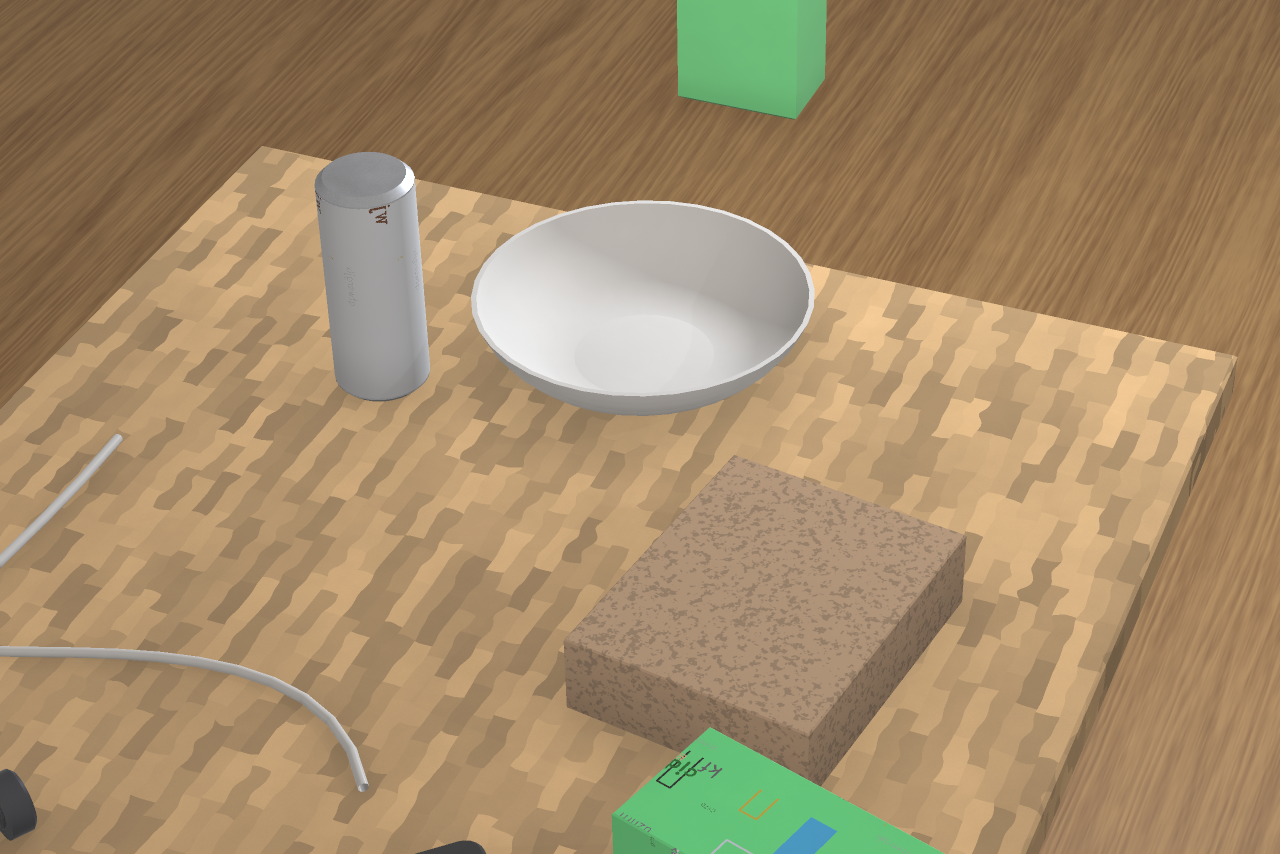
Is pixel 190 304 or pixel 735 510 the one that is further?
pixel 190 304

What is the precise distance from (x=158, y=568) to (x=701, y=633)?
0.986 ft

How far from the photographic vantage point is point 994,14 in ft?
10.344

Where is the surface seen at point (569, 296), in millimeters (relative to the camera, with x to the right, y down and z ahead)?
(-40, -75, 1596)

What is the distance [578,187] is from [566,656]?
1603 millimetres

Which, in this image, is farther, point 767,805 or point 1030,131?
point 1030,131

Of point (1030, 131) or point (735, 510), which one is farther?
point (1030, 131)

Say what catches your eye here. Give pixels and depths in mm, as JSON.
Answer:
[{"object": "bowl", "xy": [643, 305], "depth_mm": 1599}, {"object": "can", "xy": [373, 275], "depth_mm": 1483}]

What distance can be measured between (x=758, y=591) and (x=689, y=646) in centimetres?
5.1

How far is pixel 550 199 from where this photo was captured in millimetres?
2863

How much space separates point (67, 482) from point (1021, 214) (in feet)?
5.004

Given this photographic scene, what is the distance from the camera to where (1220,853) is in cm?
211.4

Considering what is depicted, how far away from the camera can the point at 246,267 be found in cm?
164.7

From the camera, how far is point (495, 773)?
4.281ft

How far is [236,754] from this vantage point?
4.326 ft

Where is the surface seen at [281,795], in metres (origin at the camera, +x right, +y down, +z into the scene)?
(-0.167, 0.172, 1.296)

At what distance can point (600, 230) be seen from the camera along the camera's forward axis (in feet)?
5.281

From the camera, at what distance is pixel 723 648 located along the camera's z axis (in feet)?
4.281
